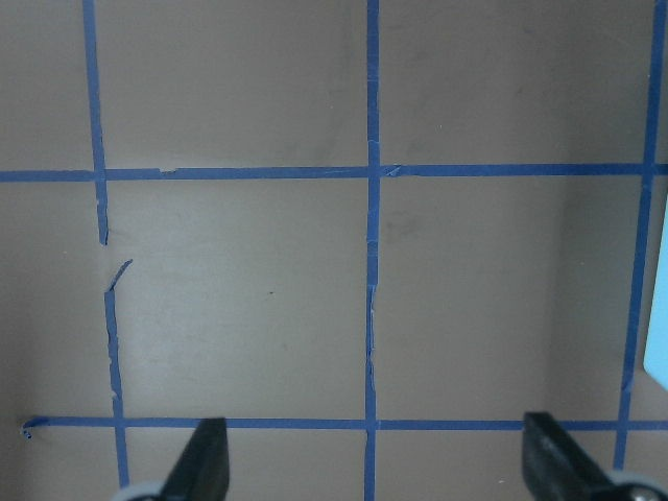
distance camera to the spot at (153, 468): 0.483 m
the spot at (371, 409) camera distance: 0.464 m
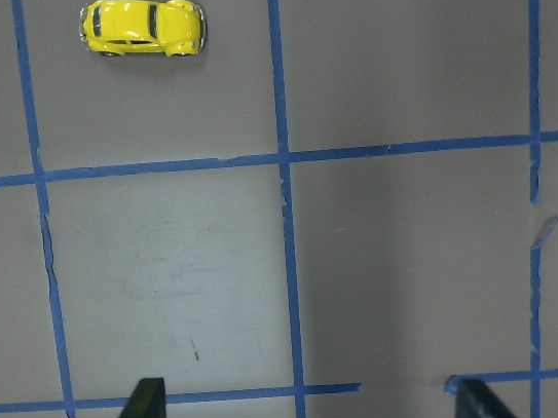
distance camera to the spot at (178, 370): 0.489 m
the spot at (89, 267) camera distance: 0.477 m
